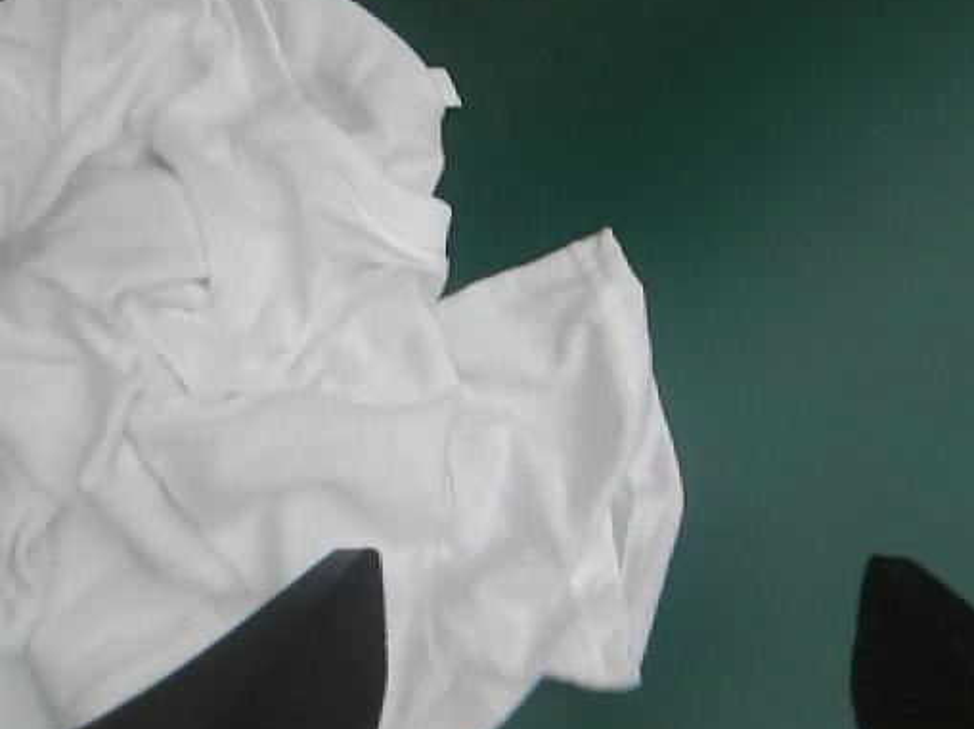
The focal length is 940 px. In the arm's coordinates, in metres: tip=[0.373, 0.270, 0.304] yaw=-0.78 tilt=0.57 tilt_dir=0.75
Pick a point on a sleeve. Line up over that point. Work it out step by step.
Sleeve: pixel (555, 452)
Where the gripper would land: (593, 588)
Offset right in the picture ≈ -0.015 m
Offset up in the picture ≈ 0.047 m
Picture right, in the arm's axes = (cos(yaw), sin(yaw)) = (cos(-0.78), sin(-0.78)) = (0.711, -0.703)
Picture up, in the arm's axes = (-sin(yaw), cos(yaw)) = (0.703, 0.711)
Move = offset right × picture right + offset up × picture up = -0.015 × (0.711, -0.703) + 0.047 × (0.703, 0.711) = (0.022, 0.044) m
Goal = tip + move = (0.373, 0.270) + (0.022, 0.044) = (0.395, 0.314) m
Distance to move = √(0.022² + 0.044²) = 0.049 m
Lined up already (within 0.02 m)? 0.049 ≥ 0.02, so no
